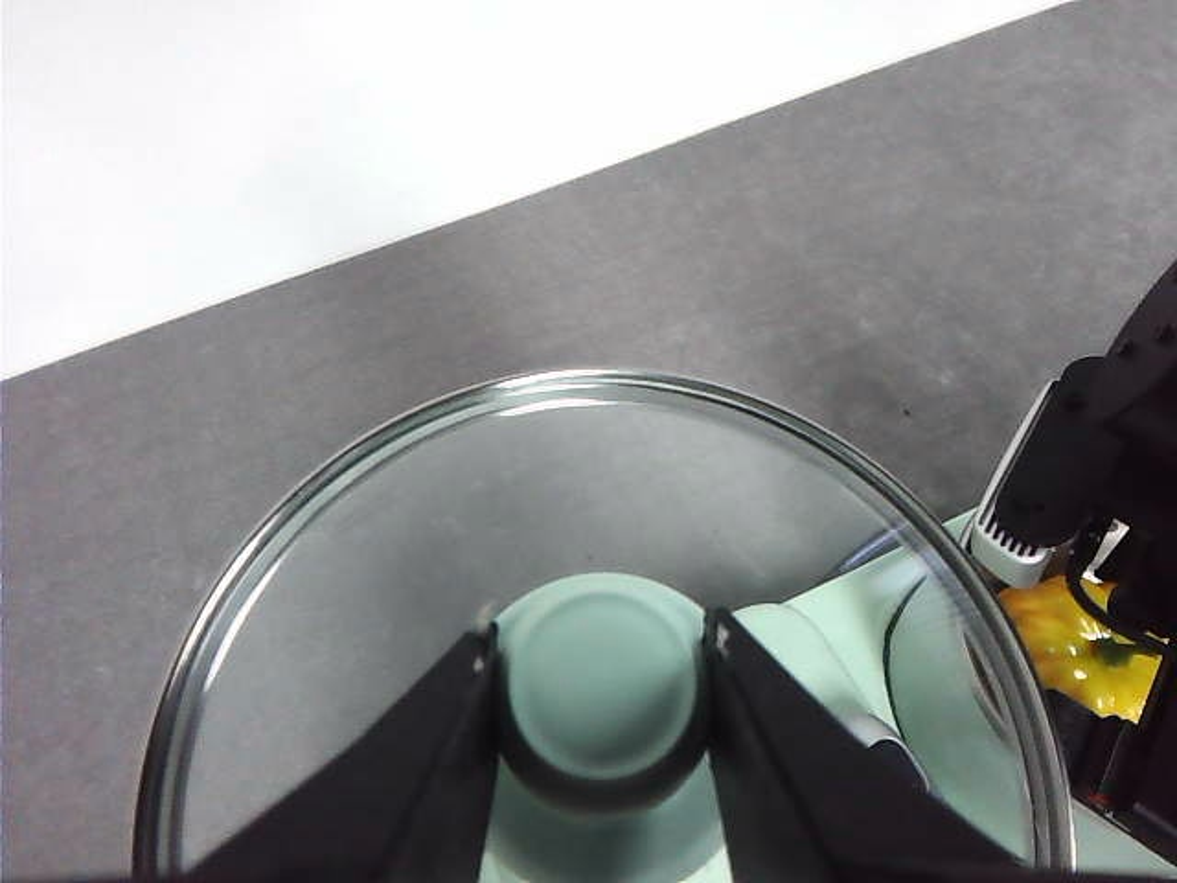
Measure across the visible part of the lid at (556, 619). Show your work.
Actual size ≈ 15.4 cm
Edge pixels: (198, 622), (1001, 617)
Size in pixels = √((1001 − 198)² + (622 − 617)²) = 803 px
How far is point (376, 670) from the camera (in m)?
0.412
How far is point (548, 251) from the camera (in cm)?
60.8
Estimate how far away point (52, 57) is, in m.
0.422
